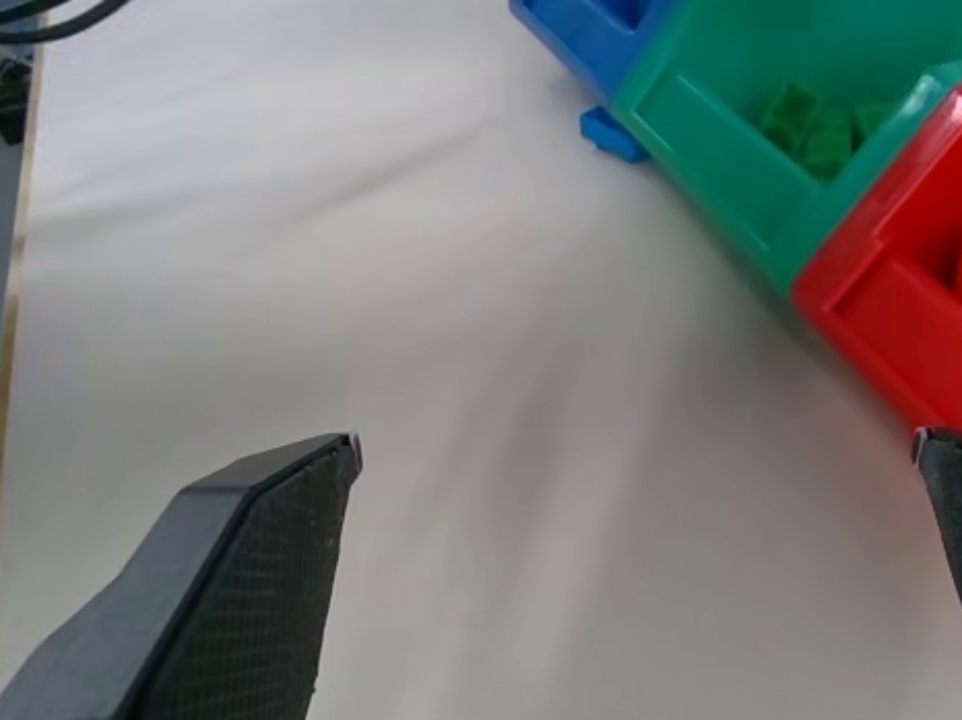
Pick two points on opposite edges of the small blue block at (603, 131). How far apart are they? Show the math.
Physical size ≈ 2.8 cm
Endpoints: (586, 114), (634, 162)
Size in pixels = √((634 - 586)² + (162 - 114)²) = 68 px
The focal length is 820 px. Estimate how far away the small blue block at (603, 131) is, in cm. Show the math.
Depth = focal length × physical size / size in pixels = 820 × 2.8 / 68 = 33.8 cm
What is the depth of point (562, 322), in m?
0.27
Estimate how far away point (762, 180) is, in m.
0.25
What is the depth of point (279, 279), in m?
0.29
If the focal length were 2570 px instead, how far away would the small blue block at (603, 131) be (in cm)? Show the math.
Depth = focal length × physical size / size in pixels = 2570 × 2.8 / 68 = 105.8 cm
